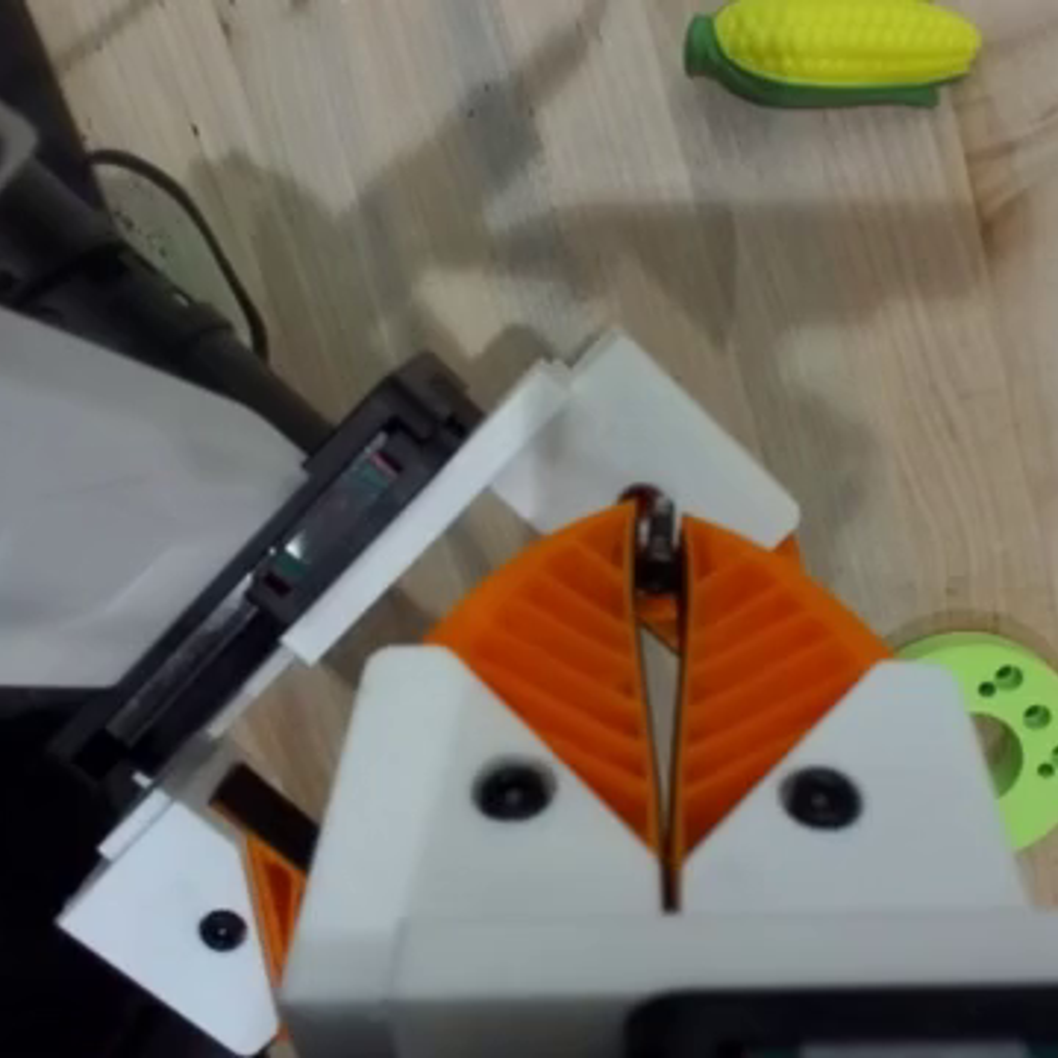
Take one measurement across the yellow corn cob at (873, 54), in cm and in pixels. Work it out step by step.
Real size ~ 9.1 cm
Opposite edges: (686, 54), (977, 54)
Size in the image = 977 - 686 = 291 px
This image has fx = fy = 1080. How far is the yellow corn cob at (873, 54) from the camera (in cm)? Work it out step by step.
Depth = focal length * real size / size in the image = 1080 * 9.1 / 291 = 33.8 cm
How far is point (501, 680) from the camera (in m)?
0.137
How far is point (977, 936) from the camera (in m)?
0.098
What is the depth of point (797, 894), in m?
0.105
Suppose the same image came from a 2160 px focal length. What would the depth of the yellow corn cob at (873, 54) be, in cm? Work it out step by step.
Depth = focal length * real size / size in the image = 2160 * 9.1 / 291 = 67.5 cm
